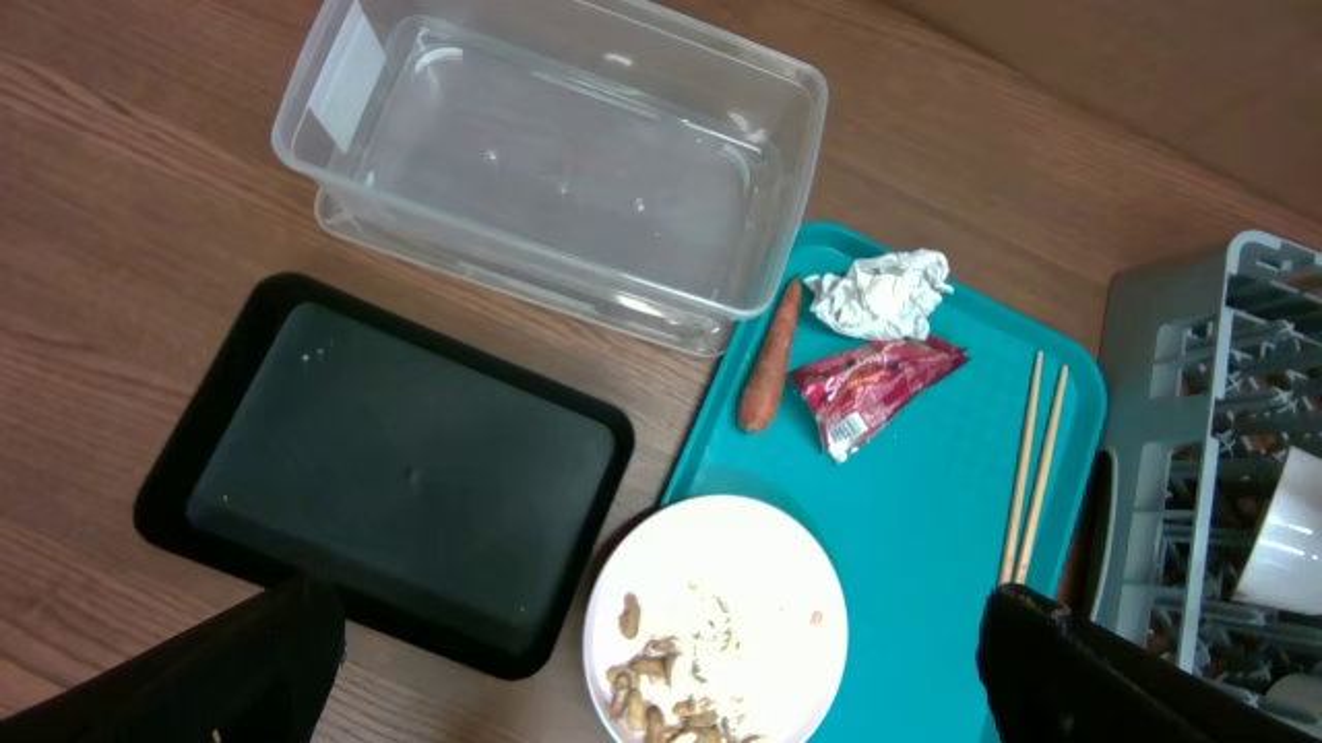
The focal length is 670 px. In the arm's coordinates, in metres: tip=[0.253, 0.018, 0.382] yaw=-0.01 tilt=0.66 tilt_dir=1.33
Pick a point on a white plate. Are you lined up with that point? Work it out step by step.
White plate: pixel (717, 543)
Spot straight below the gripper: (561, 522)
Gap right in the picture ≈ 0.110 m
Gap up in the picture ≈ -0.014 m
Picture right, in the arm's axes = (cos(yaw), sin(yaw)) = (cos(-0.01), sin(-0.01)) = (1.000, -0.010)
Picture up, in the arm's axes = (-sin(yaw), cos(yaw)) = (0.010, 1.000)
Move = gap right · picture right + gap up · picture up = 0.110 · (1.000, -0.010) + (-0.014) · (0.010, 1.000) = (0.110, -0.015) m
Goal = tip + move = (0.253, 0.018) + (0.110, -0.015) = (0.363, 0.003) m
Length of the move = √(0.110² + (-0.015)²) = 0.111 m
Lined up (within 0.02 m)? 0.111 ≥ 0.02, so no
